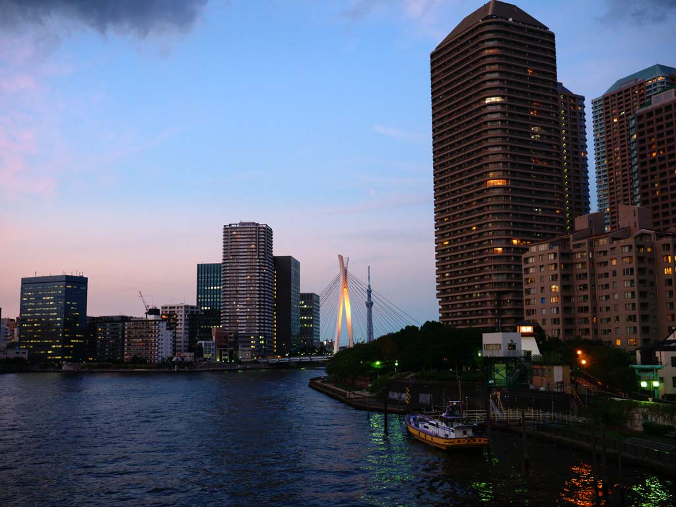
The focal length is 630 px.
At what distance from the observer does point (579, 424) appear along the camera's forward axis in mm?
73500

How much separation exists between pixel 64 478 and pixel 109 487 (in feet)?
22.7

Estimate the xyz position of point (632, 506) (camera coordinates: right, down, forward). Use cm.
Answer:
(2176, 1867, 4641)

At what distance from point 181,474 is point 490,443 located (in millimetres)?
32183

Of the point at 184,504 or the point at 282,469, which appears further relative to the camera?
the point at 282,469

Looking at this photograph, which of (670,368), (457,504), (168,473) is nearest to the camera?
(457,504)

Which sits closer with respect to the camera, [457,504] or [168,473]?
[457,504]

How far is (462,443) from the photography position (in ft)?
223

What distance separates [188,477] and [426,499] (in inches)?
955

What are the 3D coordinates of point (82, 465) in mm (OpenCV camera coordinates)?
(-27729, 23101, 68312)

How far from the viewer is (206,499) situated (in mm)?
53656

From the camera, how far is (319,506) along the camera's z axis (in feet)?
168

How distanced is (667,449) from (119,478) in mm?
51127

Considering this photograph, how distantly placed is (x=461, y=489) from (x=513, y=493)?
4.52m

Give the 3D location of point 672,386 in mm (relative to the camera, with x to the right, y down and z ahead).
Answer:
(40993, 16348, 77062)

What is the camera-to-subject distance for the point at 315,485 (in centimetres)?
5778

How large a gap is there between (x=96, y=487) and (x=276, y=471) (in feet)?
56.2

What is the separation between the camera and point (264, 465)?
66.9 m

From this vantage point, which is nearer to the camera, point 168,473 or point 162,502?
point 162,502

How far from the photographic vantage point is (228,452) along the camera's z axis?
74.8 m

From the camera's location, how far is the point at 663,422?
62156 millimetres

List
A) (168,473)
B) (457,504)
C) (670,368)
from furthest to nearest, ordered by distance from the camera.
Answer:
1. (670,368)
2. (168,473)
3. (457,504)

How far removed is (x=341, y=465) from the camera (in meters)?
65.8
